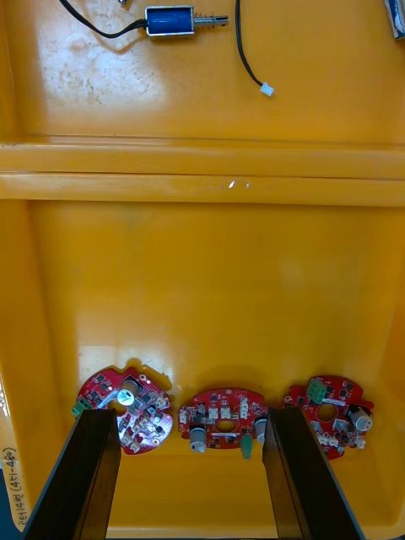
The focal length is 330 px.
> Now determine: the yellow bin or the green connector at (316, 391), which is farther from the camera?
green connector
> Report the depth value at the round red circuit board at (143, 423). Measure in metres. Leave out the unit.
0.306
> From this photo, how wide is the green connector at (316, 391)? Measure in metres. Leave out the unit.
0.016
